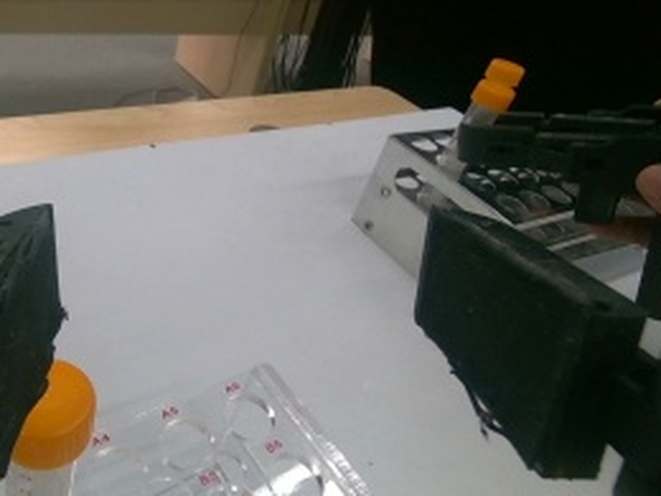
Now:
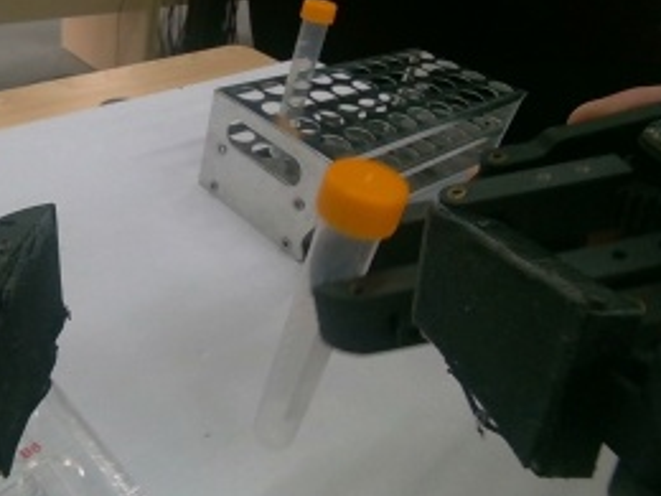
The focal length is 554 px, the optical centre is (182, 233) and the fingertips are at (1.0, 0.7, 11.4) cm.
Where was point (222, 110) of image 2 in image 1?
[393, 155]
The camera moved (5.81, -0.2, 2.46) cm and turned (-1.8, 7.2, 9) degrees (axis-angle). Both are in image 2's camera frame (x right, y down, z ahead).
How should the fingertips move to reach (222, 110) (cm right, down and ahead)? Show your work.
Same point in image 1: (393, 155)
Lens distortion: small
Corrected for the turn = (393, 155) rotated by (1.8, -7.2, -9) degrees = (302, 115)
Parallax in x = 302 - 222 = 80 px
Pixels from centre = 302 - 182 = 120 px
Depth = (focal length * move right - pixels from centre * move ahead) / parallax = (554 * 5.81 - 120 * 2.46) / 80 = (3218.74 - 295.2) / 80 = 2923.54 / 80 = 36.5 cm
Right of the camera = (x - centre x) * depth / focal length = (222 - 182) * 36.5 / 554 = 2.6 cm
Down from the camera = (y - centre y) * depth / focal length = (110 - 233) * 36.5 / 554 = -8.1 cm
Offset = (right, down, depth) - fingertips = (2.6, -8.1, 36.5) - (1.0, 0.7, 11.4) = (1.6, -8.8, 25.1) cm
Between the fingers? no
